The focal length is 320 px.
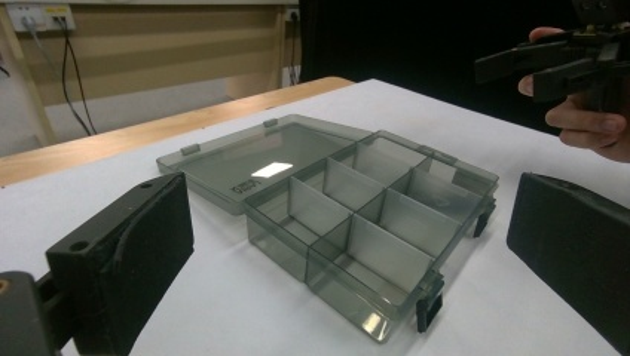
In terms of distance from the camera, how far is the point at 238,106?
543 millimetres

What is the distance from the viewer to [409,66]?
3.733 feet

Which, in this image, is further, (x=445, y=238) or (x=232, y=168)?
(x=232, y=168)

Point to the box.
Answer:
(372, 215)

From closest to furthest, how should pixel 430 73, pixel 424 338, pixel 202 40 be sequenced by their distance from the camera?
1. pixel 424 338
2. pixel 430 73
3. pixel 202 40

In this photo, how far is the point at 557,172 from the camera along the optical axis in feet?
1.312

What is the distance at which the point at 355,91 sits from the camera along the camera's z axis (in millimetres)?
598

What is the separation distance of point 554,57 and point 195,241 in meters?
0.362

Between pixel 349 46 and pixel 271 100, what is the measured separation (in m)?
0.881

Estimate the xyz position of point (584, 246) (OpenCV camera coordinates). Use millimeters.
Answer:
(62, 16, 74)

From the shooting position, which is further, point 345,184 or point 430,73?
point 430,73

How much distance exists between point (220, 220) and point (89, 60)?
1.375m

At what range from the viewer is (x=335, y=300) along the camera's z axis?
8.17 inches

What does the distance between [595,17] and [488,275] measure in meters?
0.250

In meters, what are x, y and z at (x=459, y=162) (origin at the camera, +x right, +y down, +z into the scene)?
(0.143, -0.016, 0.317)

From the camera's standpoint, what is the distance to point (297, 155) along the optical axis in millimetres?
374

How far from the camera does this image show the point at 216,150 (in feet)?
1.195

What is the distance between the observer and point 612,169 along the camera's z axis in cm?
41.6
